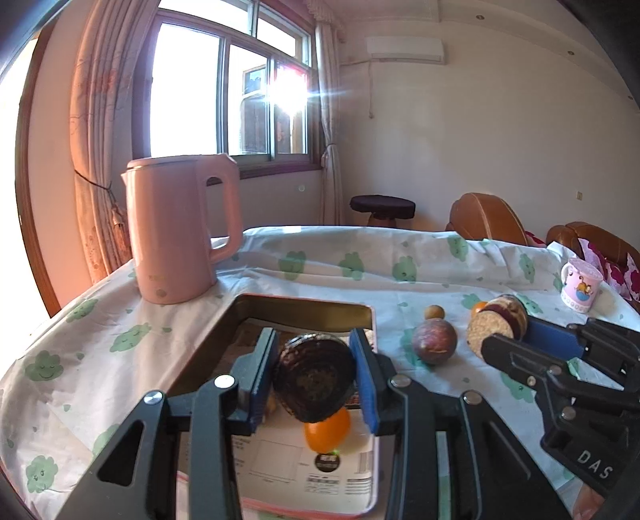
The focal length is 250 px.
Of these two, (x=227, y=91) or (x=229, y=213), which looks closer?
(x=229, y=213)

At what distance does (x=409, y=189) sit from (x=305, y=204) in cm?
109.6

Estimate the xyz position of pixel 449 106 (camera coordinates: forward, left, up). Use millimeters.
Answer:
(1728, -1364, 1672)

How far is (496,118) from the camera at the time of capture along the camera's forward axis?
1.556 metres

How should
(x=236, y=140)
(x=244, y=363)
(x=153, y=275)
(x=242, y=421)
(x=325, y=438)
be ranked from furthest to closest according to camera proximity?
(x=236, y=140) > (x=153, y=275) > (x=325, y=438) > (x=244, y=363) > (x=242, y=421)

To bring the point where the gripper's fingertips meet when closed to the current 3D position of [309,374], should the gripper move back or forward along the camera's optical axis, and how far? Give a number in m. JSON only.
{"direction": "back", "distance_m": 0.036}

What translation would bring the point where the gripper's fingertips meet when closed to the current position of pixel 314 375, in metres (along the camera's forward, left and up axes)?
(-0.035, -0.001, -0.007)

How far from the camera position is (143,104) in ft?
2.183

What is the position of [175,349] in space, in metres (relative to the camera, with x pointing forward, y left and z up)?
(0.238, 0.158, -0.086)

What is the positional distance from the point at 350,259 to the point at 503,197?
249.8cm

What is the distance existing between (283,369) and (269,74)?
6.688 feet

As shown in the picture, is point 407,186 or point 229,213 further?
point 407,186

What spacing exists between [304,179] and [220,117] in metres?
0.994

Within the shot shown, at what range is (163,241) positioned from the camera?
29.7 centimetres

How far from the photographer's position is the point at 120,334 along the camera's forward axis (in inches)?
9.78

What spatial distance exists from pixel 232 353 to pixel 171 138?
1237 millimetres

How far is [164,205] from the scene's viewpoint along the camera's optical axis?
0.281 metres

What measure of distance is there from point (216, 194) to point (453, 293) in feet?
4.117

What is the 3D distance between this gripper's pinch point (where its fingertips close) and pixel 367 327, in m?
0.138

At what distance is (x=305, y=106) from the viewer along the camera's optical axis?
6.193 ft

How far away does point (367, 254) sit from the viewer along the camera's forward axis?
40.9 centimetres

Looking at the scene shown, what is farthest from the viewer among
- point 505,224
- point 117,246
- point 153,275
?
point 505,224

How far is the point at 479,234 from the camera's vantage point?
1192mm

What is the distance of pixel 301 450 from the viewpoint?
14.9 centimetres

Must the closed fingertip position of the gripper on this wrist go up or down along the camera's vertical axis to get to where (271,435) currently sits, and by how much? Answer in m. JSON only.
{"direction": "down", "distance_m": 0.092}

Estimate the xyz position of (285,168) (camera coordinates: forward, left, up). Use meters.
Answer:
(1.735, 0.214, 0.800)

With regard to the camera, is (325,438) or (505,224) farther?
(505,224)
